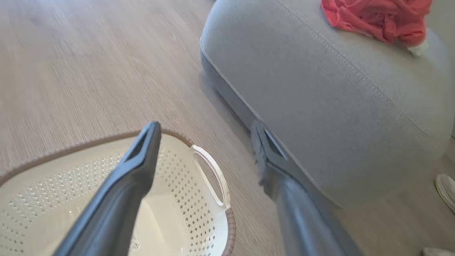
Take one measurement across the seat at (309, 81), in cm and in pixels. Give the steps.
Actual size ≈ 56.2 cm
Endpoints: (203, 29), (446, 148)
Apparent size = √((446 − 203)² + (148 − 29)²) = 271 px
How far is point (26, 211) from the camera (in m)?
0.309
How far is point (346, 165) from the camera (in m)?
0.430
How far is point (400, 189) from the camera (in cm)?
41.5
